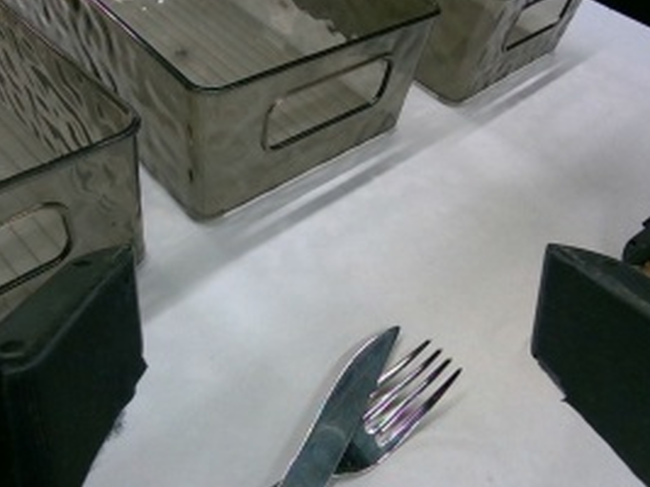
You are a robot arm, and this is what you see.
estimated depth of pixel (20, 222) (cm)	23.0
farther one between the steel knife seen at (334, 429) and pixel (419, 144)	pixel (419, 144)
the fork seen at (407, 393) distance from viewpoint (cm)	21.7
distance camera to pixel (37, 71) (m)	0.220
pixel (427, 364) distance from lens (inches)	8.9
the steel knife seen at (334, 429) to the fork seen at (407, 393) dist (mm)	37
